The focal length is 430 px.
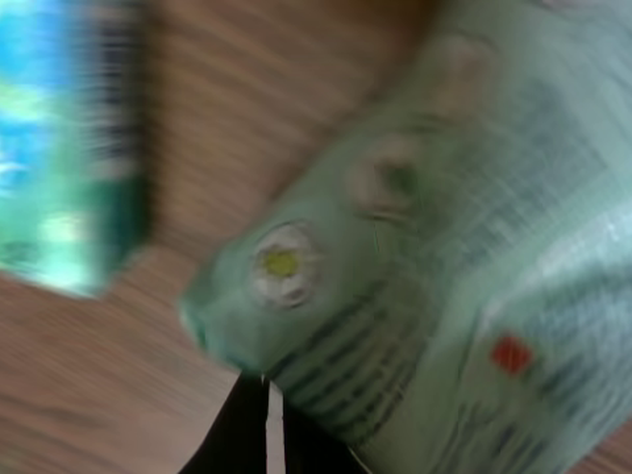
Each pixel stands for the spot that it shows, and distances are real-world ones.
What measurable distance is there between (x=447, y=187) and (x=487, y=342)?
3.7cm

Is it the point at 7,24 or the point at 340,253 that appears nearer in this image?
the point at 7,24

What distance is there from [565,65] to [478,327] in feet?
0.18

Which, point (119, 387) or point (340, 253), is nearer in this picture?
point (340, 253)

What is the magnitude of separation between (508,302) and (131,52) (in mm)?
95

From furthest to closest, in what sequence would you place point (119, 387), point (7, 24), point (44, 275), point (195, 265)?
point (119, 387) > point (195, 265) > point (44, 275) > point (7, 24)

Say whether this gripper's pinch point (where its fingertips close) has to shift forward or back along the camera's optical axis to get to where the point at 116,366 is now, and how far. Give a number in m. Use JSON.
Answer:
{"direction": "forward", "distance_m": 0.040}

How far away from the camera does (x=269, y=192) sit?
99mm

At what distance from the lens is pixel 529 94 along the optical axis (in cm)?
7.6

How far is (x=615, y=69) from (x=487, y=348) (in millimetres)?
59

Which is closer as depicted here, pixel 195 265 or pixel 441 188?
pixel 441 188

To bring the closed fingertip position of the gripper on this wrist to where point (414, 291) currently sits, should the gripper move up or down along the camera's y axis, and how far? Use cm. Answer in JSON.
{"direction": "up", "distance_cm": 2.2}

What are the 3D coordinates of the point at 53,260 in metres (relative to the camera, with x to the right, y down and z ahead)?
(-0.055, 0.005, 0.086)

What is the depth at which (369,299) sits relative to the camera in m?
0.10

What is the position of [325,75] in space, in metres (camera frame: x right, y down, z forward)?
(0.002, -0.032, 0.086)

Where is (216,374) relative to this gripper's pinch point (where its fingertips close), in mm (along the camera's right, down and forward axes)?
(-23, 7, 31)

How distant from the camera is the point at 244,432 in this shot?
0.212 feet

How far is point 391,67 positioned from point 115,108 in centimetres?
5.6

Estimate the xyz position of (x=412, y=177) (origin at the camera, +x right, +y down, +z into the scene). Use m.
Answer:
(0.019, -0.012, 0.087)

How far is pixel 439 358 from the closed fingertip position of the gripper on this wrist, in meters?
0.04

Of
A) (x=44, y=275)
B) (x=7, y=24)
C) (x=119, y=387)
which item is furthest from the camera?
(x=119, y=387)

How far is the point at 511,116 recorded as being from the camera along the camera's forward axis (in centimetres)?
7.8

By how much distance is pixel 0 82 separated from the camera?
7.1 cm

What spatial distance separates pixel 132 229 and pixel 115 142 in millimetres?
22

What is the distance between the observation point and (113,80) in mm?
82

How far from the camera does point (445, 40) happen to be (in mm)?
77

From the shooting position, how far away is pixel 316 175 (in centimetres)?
9.4
